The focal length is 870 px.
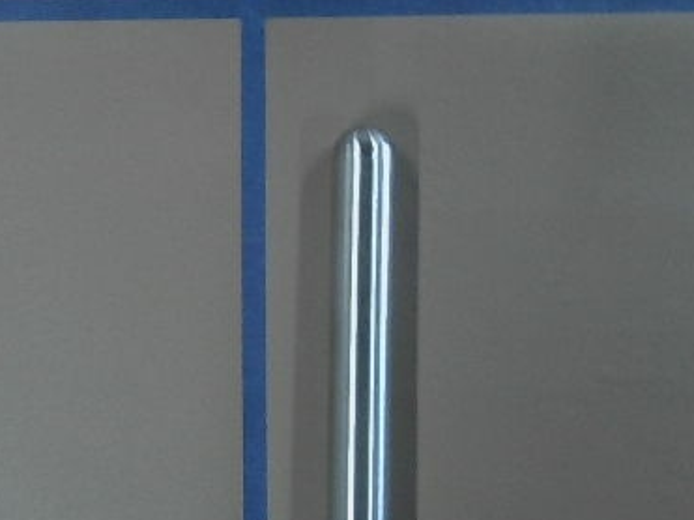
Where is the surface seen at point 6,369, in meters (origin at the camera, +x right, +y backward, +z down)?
(-0.139, -0.343, 0.045)

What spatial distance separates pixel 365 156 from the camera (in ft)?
1.127

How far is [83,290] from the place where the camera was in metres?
0.344

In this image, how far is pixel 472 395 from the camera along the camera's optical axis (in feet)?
1.174

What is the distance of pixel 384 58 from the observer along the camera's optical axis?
1.150 feet

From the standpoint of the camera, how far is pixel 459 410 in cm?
35.8

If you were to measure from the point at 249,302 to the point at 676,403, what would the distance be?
17.7cm

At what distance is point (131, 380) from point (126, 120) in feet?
0.345

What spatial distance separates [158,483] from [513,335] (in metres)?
0.157

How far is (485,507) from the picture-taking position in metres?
0.360

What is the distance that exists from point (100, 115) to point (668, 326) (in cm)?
24.3

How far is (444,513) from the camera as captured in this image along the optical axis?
359 mm

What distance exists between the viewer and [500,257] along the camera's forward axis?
357 mm

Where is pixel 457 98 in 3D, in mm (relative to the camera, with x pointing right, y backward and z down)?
(43, -353, -64)

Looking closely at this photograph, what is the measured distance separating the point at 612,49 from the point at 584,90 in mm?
19

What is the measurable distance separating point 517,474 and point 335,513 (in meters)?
0.075

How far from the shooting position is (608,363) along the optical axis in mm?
362

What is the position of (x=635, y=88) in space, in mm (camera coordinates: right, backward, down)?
(113, -358, -67)
